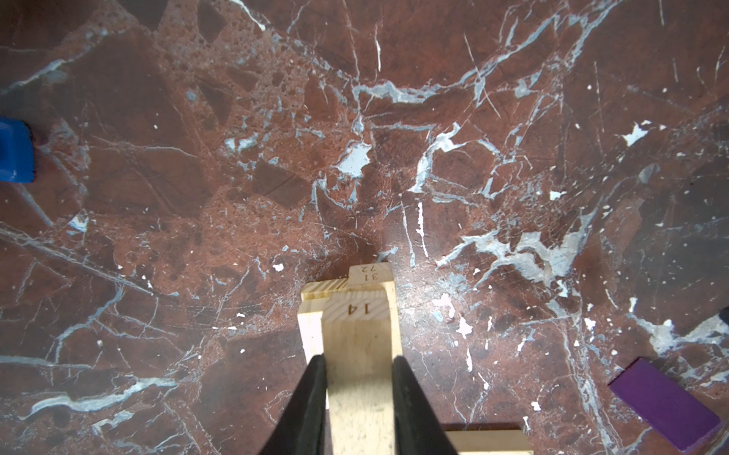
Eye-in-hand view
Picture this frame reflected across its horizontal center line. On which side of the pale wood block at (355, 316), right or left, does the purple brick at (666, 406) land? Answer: right
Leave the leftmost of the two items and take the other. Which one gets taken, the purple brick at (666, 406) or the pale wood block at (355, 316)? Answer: the purple brick
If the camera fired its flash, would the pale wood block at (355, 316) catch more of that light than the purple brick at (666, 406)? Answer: yes
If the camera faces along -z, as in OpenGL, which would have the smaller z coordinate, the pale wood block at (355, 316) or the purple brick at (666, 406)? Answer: the purple brick
